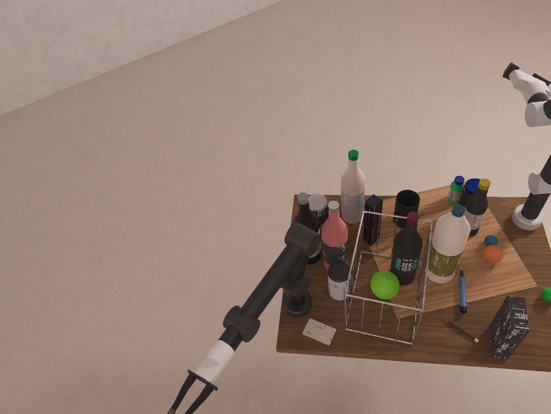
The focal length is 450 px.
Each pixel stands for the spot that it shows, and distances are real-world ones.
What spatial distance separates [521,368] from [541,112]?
674mm

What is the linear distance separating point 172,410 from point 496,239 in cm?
105.2

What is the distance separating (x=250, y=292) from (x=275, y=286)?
42.65 inches

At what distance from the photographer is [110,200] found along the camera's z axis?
2.71 m

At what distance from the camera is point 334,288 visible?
1310 millimetres

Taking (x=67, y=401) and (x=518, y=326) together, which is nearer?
(x=518, y=326)

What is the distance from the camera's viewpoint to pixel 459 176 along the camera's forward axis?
146.6cm

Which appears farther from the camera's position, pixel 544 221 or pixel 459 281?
pixel 544 221

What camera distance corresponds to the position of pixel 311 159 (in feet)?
8.91

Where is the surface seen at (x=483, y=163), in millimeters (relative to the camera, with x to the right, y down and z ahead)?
(1172, -243, 2525)

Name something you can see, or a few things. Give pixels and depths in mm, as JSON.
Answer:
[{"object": "bottle", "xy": [352, 190], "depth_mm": 1393}, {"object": "ball", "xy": [493, 254], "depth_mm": 1335}, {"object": "mug", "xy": [407, 201], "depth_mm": 1484}, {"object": "card", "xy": [319, 331], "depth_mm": 1310}]

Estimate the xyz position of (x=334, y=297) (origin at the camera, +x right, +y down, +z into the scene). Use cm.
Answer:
(17.8, 27.2, 135.2)

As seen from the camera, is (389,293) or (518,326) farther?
(389,293)

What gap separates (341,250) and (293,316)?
243 millimetres

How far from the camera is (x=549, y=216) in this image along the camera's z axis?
226.1 centimetres

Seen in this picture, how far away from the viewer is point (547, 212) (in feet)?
7.47

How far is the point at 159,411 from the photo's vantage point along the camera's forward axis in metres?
1.91

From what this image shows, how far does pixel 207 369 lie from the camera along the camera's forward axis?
3.550 feet
